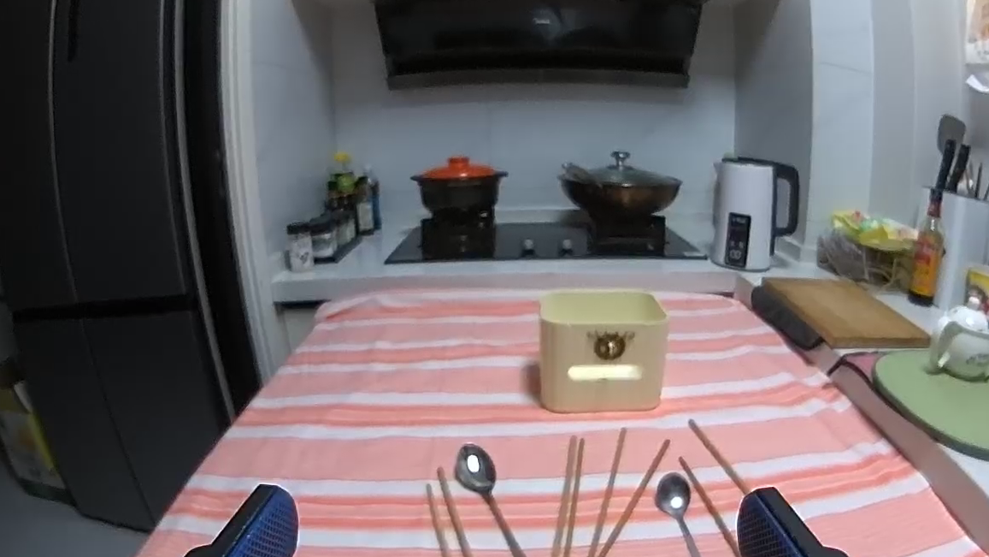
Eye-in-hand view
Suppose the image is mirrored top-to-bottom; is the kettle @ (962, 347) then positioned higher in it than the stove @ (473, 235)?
yes
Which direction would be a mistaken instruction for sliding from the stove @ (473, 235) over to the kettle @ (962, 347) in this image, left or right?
left
